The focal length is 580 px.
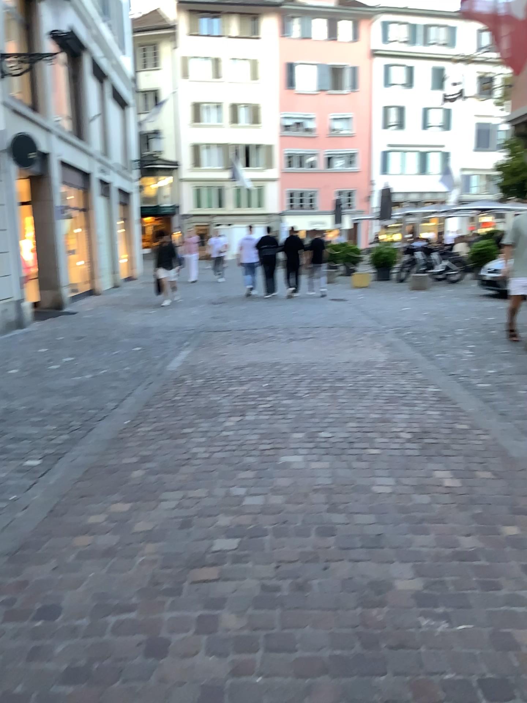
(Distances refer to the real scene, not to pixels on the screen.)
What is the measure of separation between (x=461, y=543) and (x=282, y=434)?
1638 mm

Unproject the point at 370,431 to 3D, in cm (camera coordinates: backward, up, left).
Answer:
(-392, -58, -72)

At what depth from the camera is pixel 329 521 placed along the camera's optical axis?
8.75 feet

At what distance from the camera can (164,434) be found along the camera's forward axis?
404 centimetres

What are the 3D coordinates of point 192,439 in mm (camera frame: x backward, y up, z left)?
(-3891, -636, 467)

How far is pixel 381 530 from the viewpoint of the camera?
257 cm

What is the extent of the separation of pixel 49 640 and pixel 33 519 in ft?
3.43

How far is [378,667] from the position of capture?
5.69 feet

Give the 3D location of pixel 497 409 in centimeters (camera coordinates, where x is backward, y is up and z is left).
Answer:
(-440, -49, -176)

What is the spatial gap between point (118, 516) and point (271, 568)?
0.91 meters

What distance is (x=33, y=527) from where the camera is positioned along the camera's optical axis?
2.79 metres

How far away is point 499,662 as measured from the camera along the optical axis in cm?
177

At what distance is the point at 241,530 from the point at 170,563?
38 cm

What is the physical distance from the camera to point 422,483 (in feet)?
10.1

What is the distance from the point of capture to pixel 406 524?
2.62 metres

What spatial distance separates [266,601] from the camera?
2.08m

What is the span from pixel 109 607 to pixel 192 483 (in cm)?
110
